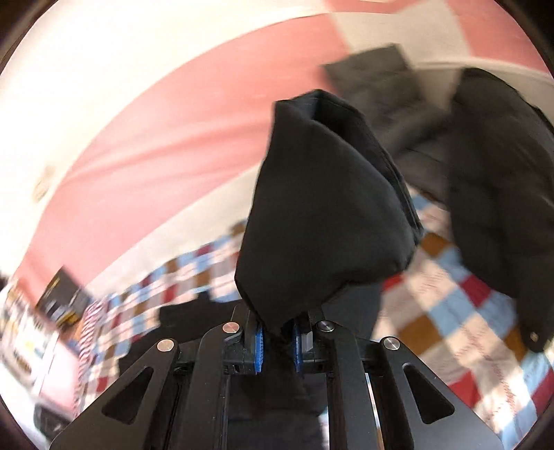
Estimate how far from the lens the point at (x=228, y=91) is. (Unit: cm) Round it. 57 centimetres.
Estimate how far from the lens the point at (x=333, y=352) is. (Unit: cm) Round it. 6 centimetres.
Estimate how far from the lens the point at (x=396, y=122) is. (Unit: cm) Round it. 59 centimetres.
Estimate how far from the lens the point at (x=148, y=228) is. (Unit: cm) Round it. 73 centimetres.
